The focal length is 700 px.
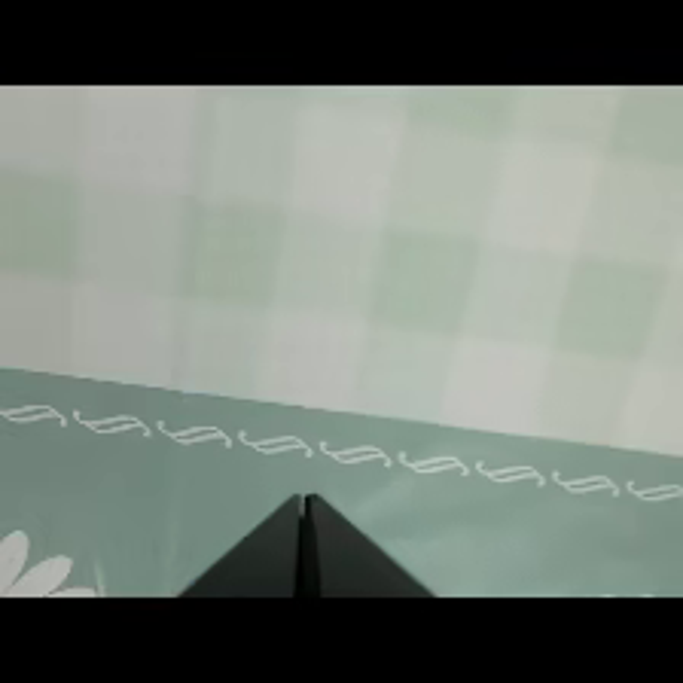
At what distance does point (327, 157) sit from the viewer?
0.928 ft

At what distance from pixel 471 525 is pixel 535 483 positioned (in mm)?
36

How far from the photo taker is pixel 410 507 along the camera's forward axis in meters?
0.33

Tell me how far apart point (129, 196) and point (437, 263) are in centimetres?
13.1

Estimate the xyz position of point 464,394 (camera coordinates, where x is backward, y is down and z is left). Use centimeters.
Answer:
(-31.5, 0.7, -7.6)

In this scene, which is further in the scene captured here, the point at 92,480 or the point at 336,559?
the point at 92,480

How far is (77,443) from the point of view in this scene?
0.32 meters

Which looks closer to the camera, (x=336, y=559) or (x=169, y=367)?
(x=336, y=559)

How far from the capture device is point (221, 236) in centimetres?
29.1

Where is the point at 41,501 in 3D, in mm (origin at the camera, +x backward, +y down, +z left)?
(-322, 56, 118)

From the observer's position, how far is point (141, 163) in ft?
0.92

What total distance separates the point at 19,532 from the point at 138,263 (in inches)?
5.49

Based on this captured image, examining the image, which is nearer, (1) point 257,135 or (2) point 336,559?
(2) point 336,559

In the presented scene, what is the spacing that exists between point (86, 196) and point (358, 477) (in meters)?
0.17

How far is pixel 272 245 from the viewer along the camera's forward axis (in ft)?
0.96

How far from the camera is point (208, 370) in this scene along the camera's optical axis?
0.31 metres

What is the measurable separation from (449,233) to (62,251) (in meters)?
0.16

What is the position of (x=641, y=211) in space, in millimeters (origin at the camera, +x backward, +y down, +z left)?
(-293, -70, -144)

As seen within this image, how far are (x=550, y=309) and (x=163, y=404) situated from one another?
17.5 cm

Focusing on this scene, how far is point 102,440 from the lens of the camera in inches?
12.40

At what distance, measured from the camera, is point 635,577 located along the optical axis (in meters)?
0.34
